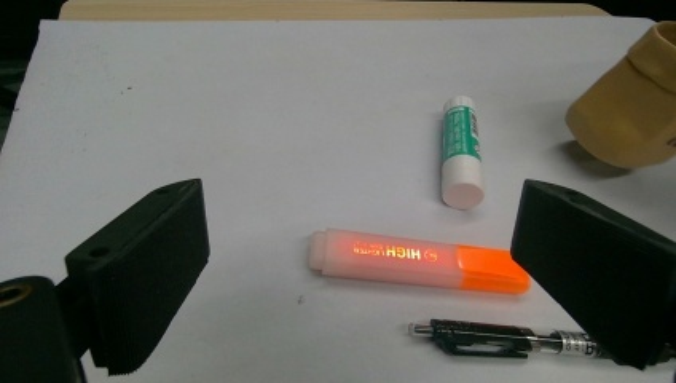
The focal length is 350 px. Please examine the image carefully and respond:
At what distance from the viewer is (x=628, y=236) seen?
0.07 meters

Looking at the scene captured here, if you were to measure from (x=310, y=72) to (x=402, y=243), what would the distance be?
0.596 feet

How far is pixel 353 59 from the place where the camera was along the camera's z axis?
0.32 m

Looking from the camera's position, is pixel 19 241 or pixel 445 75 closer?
pixel 19 241

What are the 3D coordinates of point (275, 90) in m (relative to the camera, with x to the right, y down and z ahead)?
(-0.050, -0.081, 0.276)

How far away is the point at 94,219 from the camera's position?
18.2 centimetres

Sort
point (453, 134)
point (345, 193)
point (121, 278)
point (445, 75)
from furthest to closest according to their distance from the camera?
point (445, 75) > point (453, 134) > point (345, 193) > point (121, 278)

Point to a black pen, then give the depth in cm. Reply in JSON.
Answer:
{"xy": [495, 339], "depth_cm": 17.0}

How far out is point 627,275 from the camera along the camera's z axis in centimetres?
6.9

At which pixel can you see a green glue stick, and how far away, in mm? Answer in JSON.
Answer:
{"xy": [461, 150], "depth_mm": 231}

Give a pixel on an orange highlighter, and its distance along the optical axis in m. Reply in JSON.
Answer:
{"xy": [413, 259], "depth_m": 0.184}

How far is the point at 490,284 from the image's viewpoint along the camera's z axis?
7.39 inches

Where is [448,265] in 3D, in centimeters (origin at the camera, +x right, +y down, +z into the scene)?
(5.9, 4.0, 18.6)

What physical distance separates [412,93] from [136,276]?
0.28m

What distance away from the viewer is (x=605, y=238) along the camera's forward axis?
7.3 centimetres

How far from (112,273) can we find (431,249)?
0.523ft

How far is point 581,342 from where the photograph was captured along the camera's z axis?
0.575 ft

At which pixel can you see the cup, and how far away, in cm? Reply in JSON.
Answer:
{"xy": [628, 102], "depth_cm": 23.4}

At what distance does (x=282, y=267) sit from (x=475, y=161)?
14.0cm

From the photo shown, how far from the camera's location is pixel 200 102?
0.828 ft

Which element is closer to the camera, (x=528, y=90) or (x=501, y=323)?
(x=501, y=323)
